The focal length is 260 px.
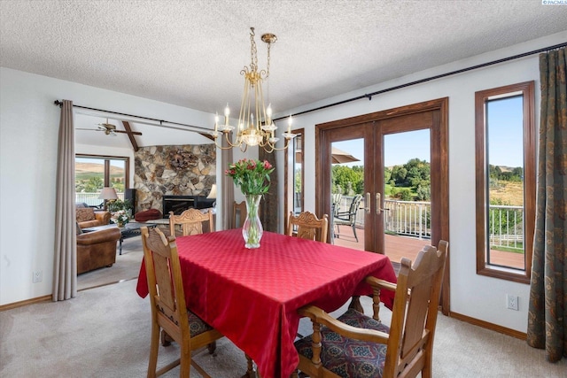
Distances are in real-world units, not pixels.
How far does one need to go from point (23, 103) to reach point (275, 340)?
144 inches

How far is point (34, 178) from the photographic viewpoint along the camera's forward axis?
2904 mm

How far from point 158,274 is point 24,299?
2460 mm

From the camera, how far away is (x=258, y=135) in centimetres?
216

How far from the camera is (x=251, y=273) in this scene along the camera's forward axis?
1.49m

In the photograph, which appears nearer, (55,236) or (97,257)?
(55,236)

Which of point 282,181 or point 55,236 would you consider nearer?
point 55,236

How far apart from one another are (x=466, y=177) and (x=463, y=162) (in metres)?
0.15

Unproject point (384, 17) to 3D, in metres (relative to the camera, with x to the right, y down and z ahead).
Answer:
(0.75, -1.26, 1.91)

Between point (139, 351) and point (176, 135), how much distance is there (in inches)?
249

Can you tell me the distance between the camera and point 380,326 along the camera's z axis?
4.86ft

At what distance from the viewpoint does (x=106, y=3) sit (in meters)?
1.78

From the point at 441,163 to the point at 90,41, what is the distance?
3.48 metres

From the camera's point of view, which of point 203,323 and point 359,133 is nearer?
point 203,323

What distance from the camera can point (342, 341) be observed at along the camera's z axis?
132cm

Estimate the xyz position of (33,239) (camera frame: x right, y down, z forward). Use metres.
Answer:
(-2.79, 0.56, 2.89)

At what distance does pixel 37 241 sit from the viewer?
2.92 meters

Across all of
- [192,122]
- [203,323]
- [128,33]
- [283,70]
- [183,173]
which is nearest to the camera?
[203,323]

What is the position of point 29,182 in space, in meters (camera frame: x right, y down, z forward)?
(-2.81, -0.07, 2.87)

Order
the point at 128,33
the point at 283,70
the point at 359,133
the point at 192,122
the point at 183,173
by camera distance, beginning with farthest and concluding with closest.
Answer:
1. the point at 183,173
2. the point at 192,122
3. the point at 359,133
4. the point at 283,70
5. the point at 128,33

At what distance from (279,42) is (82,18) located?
149 cm

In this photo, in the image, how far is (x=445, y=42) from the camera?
224 cm

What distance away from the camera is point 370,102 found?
3.25 metres
